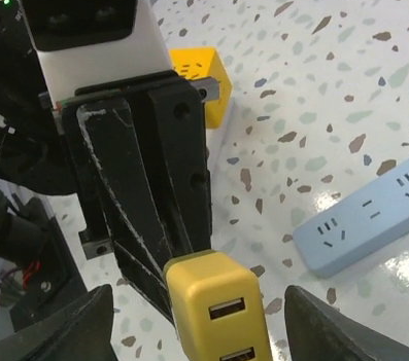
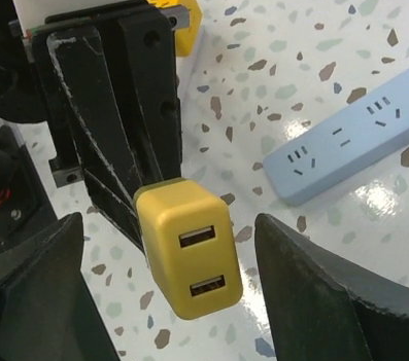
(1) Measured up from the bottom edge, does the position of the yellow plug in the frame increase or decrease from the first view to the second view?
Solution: increase
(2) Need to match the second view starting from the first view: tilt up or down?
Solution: down
